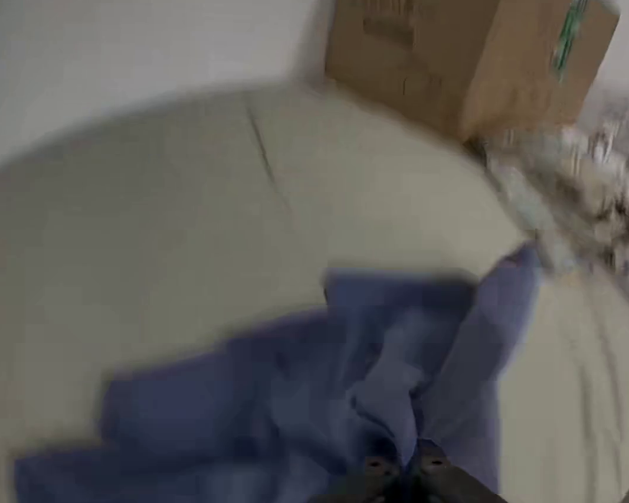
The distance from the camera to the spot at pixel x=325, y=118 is 689 mm.
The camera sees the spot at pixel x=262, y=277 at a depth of 336 mm.
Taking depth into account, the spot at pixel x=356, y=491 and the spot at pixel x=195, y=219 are 388 mm apart.
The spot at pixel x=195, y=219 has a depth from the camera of 411 mm.
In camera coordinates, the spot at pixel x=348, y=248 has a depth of 370 mm.
